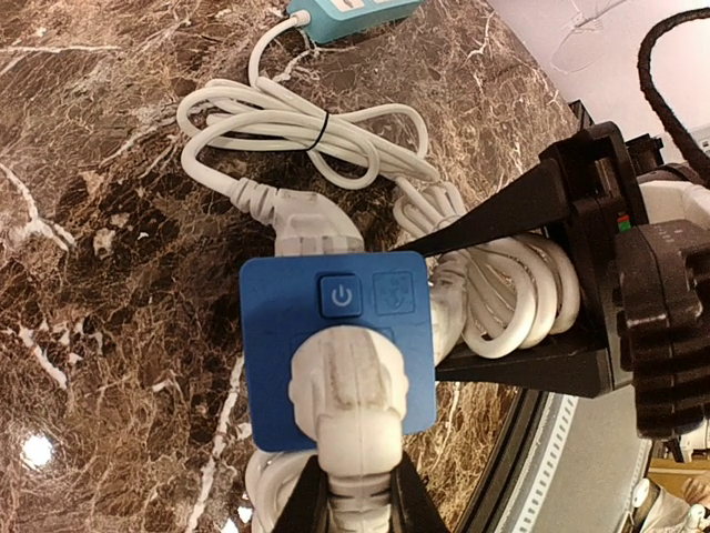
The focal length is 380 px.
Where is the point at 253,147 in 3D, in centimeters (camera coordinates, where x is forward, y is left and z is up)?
(22.0, 5.6, 7.3)

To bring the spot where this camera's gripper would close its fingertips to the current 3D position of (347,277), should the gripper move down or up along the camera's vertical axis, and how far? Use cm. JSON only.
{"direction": "up", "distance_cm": 5.1}

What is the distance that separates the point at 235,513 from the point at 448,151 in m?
0.326

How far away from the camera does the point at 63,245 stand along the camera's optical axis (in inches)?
6.40

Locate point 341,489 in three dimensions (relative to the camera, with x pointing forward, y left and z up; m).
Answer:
(0.076, 0.001, -0.049)

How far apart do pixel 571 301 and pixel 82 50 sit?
0.300 meters

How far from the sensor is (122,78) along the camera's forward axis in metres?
0.190

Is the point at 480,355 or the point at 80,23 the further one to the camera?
the point at 80,23

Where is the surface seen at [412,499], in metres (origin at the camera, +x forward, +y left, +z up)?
(0.067, -0.014, -0.047)

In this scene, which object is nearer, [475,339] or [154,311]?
[475,339]

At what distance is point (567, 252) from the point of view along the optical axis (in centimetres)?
12.5

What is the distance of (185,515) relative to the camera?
0.549 feet

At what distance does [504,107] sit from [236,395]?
1.369ft

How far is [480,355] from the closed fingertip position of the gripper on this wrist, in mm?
70

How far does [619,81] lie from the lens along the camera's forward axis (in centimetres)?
50.8

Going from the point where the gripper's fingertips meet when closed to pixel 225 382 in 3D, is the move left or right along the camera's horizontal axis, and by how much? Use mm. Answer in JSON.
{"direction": "left", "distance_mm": 68}

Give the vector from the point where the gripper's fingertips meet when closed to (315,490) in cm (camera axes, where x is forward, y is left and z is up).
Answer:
(-2.0, 0.9, 0.6)

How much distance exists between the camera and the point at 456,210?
20.2cm

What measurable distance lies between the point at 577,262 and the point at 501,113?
342 mm

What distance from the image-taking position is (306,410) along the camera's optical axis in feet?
0.300

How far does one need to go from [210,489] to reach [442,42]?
1.498 feet

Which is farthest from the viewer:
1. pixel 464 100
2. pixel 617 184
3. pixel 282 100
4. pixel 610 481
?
pixel 610 481

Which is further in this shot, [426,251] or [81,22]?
[81,22]

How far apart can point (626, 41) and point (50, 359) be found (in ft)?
2.675

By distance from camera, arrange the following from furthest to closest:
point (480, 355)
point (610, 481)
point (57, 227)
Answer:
point (610, 481) > point (57, 227) > point (480, 355)

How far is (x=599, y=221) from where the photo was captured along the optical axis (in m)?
0.106

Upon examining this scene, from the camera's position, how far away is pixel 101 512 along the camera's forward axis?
0.144 meters
